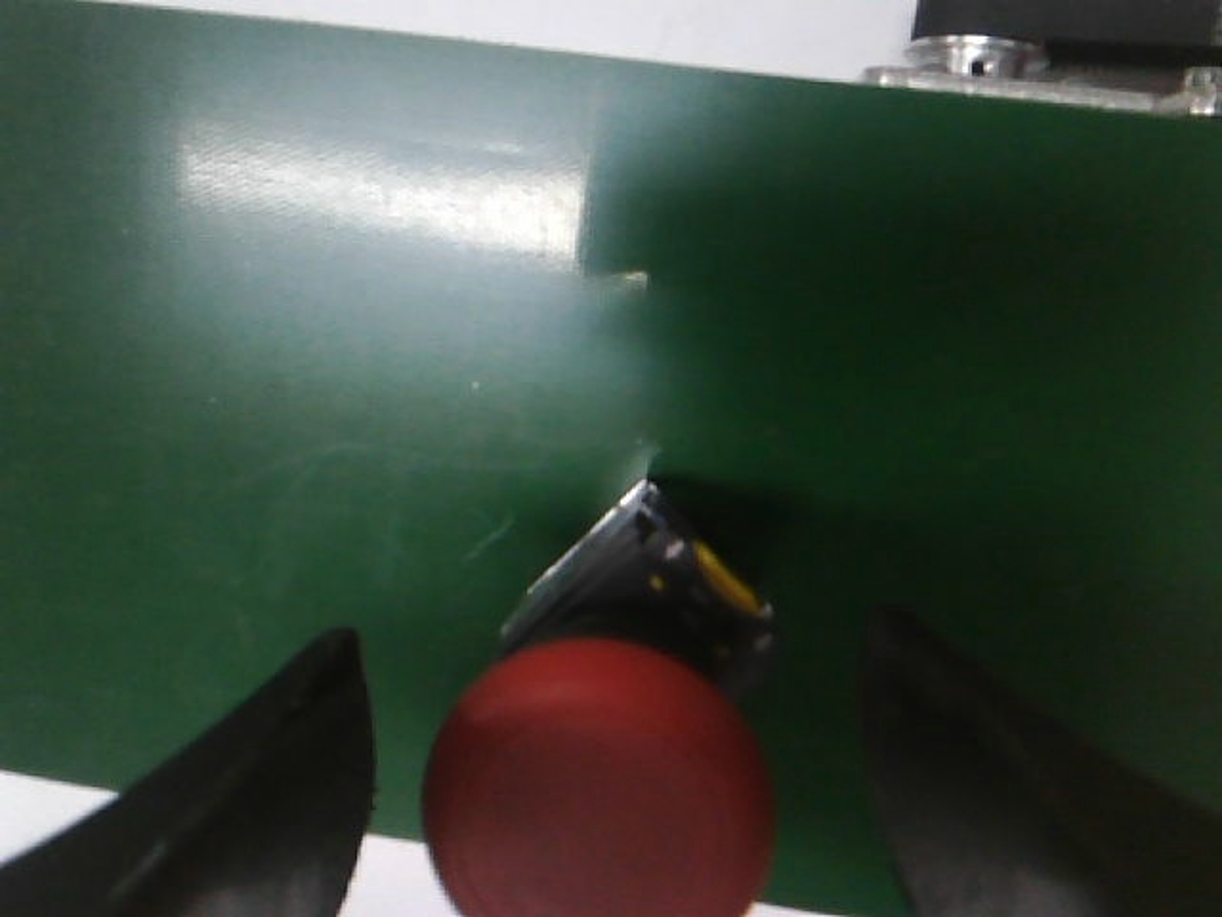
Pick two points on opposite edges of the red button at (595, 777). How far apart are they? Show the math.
Real size ≈ 3.9 cm
Edges: (426, 777), (766, 777)
Size in pixels = 766 − 426 = 340 px
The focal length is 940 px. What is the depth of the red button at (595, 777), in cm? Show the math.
Depth = focal length × real size ÷ size in pixels = 940 × 3.9 ÷ 340 = 10.8 cm
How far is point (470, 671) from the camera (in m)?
0.179
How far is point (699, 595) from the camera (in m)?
0.135
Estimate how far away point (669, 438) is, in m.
0.168
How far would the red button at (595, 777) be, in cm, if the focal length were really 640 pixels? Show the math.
Depth = focal length × real size ÷ size in pixels = 640 × 3.9 ÷ 340 = 7.3 cm
